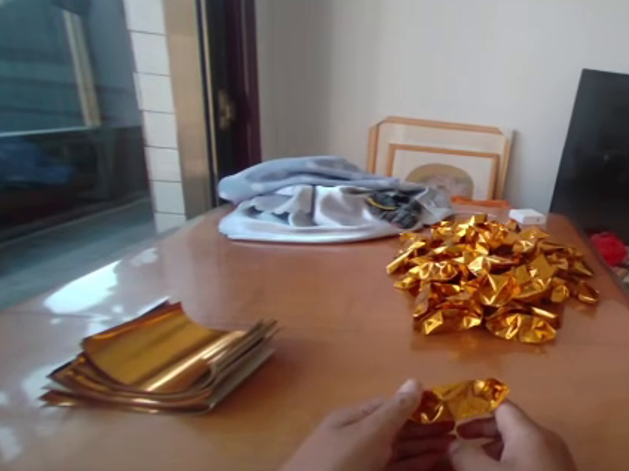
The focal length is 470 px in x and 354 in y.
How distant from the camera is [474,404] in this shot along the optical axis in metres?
0.37

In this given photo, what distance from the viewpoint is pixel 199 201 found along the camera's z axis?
1708mm

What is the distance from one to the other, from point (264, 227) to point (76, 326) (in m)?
0.35

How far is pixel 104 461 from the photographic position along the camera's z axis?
1.505 feet

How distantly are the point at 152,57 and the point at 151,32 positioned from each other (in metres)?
0.09

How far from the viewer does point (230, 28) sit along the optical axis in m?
1.41

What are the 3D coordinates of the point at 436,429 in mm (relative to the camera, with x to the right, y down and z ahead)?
(99, 214, 392)

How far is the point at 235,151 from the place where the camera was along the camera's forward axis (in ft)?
5.40

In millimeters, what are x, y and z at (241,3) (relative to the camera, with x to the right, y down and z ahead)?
(-170, -815, 1398)

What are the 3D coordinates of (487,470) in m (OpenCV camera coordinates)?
(0.110, 0.206, 0.301)

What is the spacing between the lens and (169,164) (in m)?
1.72

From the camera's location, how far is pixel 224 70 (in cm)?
146.2

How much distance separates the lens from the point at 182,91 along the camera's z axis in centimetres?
153.9

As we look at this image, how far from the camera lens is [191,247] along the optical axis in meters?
1.79
